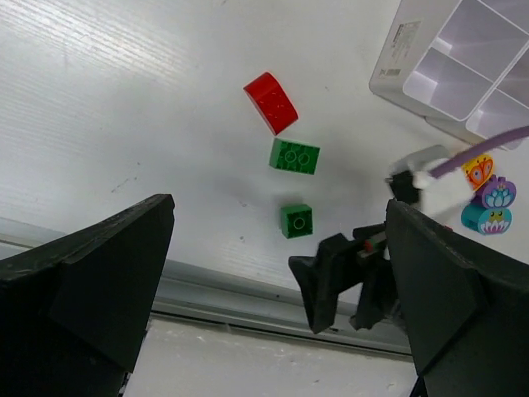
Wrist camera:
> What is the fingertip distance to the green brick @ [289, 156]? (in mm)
The green brick @ [289, 156] is 277 millimetres away.
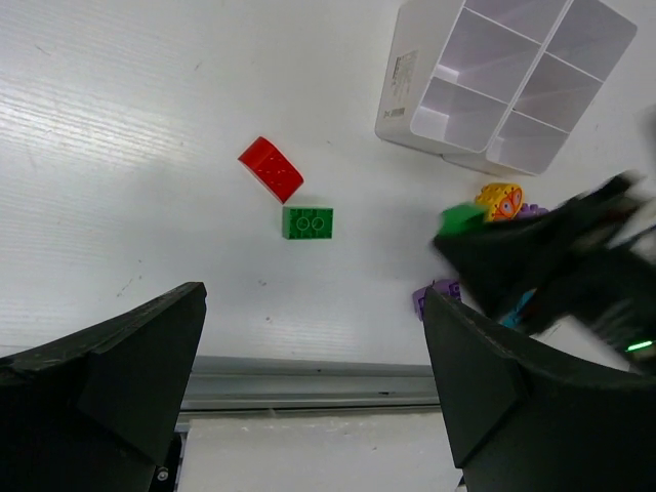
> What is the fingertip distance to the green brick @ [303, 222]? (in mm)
The green brick @ [303, 222] is 259 millimetres away.
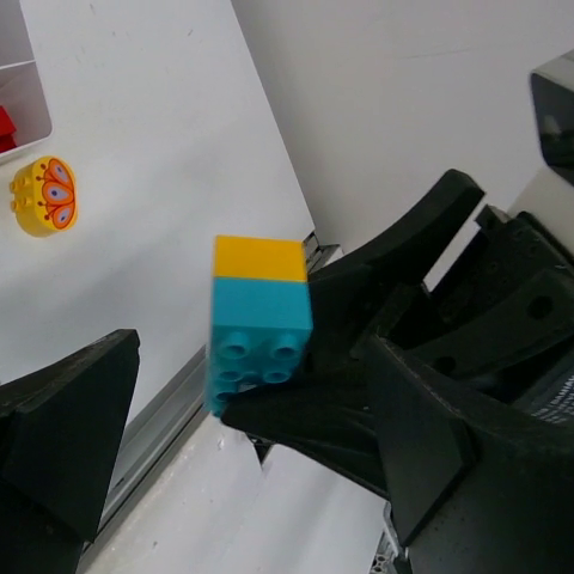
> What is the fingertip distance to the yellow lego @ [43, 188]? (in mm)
The yellow lego @ [43, 188] is 307 millimetres away.
